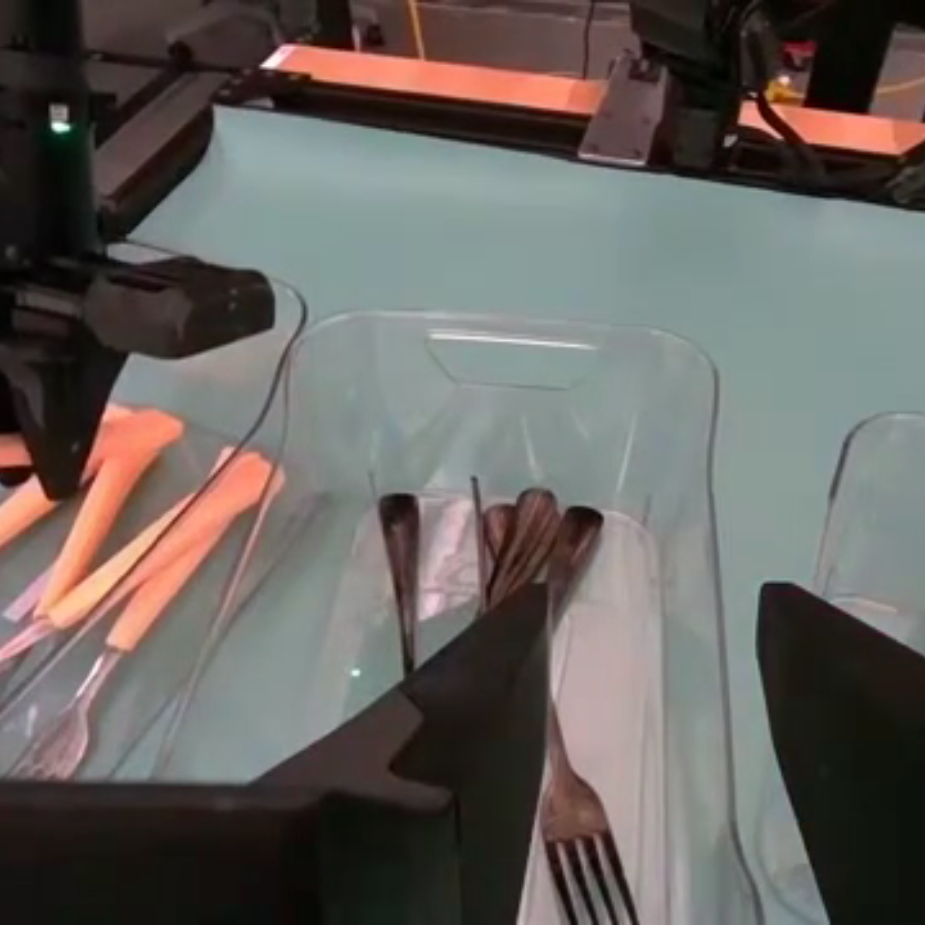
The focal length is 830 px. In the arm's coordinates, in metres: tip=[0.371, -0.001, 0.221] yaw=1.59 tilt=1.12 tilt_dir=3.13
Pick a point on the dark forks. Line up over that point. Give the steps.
Dark forks: pixel (517, 556)
Going straight down, the gripper lands: below the picture
Offset right in the picture ≈ -0.025 m
Offset up in the picture ≈ 0.179 m
Picture right, in the arm's axes = (cos(yaw), sin(yaw)) = (cos(1.59), sin(1.59)) = (-0.019, 1.000)
Picture up, in the arm's axes = (-sin(yaw), cos(yaw)) = (-1.000, -0.019)
Move = offset right × picture right + offset up × picture up = -0.025 × (-0.019, 1.000) + 0.179 × (-1.000, -0.019) = (-0.179, -0.028) m
Goal = tip + move = (0.371, -0.001) + (-0.179, -0.028) = (0.192, -0.029) m
Length of the move = √((-0.179)² + (-0.028)²) = 0.181 m
Lined up already (within 0.02 m)? 0.181 ≥ 0.02, so no
